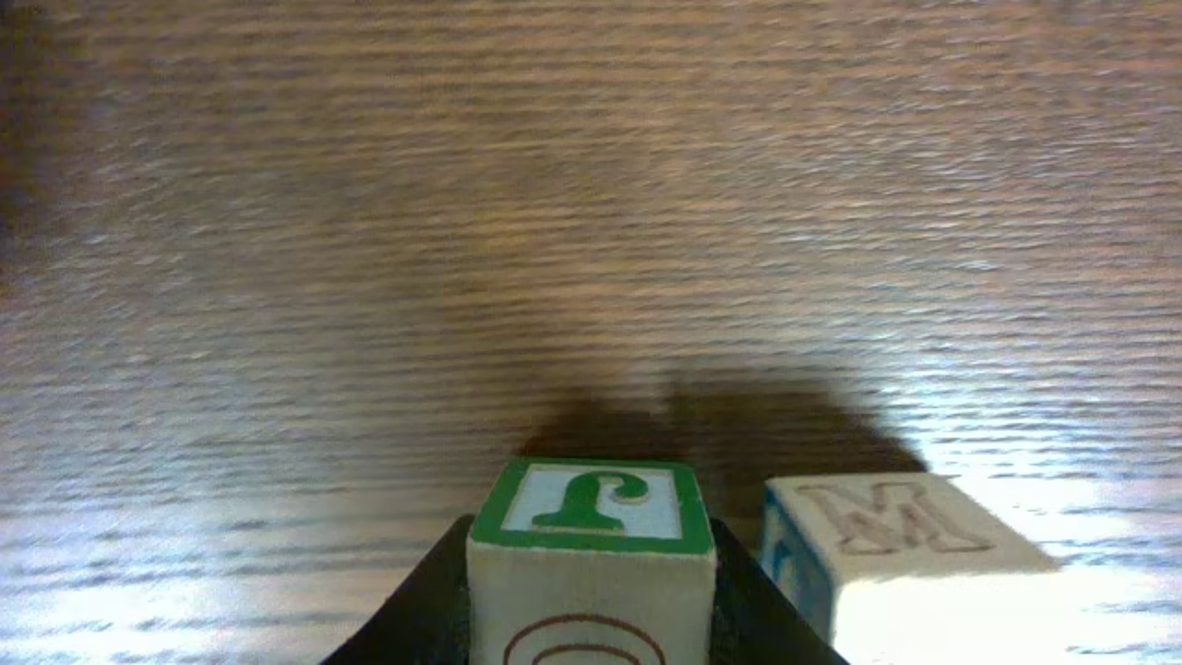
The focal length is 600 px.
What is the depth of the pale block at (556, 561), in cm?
7.5
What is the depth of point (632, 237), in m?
0.095
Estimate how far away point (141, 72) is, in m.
0.088
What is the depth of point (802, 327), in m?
0.099
